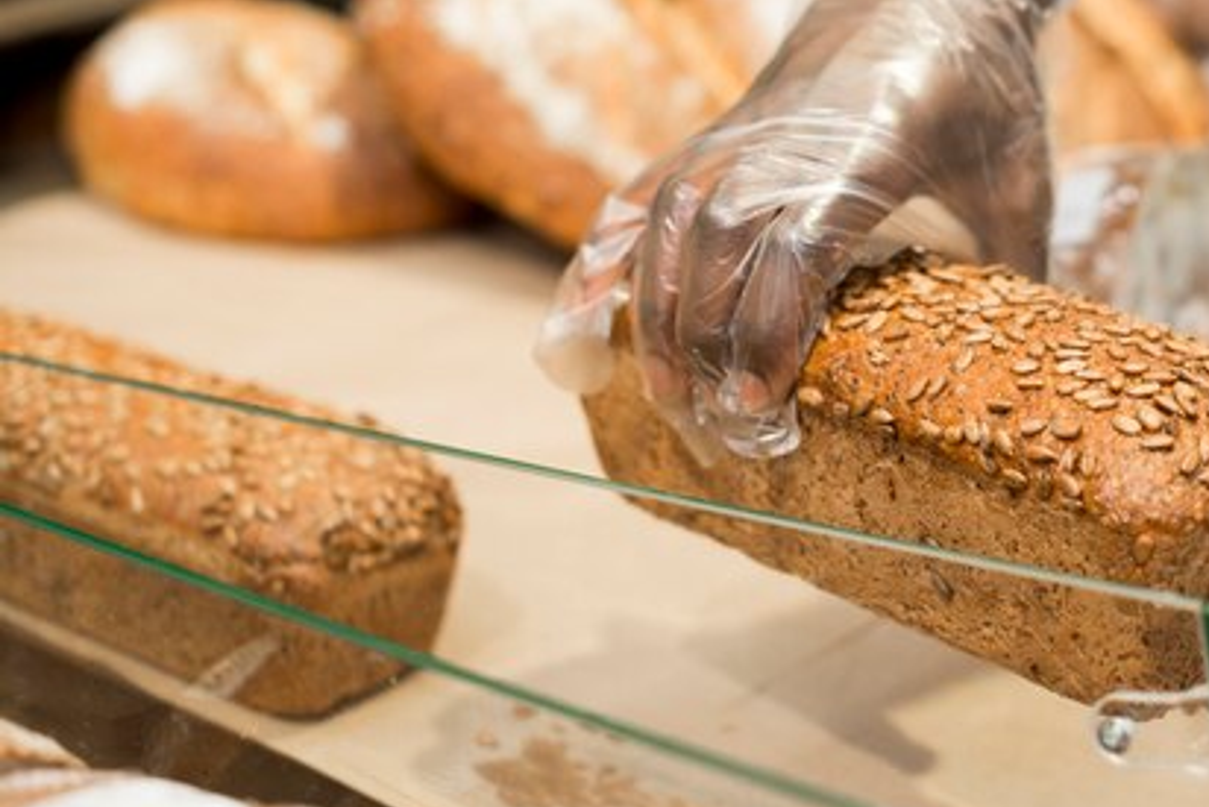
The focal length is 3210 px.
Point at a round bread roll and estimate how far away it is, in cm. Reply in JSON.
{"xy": [245, 124], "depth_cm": 146.1}
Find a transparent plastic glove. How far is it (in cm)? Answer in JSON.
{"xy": [826, 168], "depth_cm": 92.8}
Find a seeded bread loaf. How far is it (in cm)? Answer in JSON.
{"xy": [1022, 476], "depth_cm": 85.9}
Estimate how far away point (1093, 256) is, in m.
1.100
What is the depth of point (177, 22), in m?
1.527
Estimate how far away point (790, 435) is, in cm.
90.2
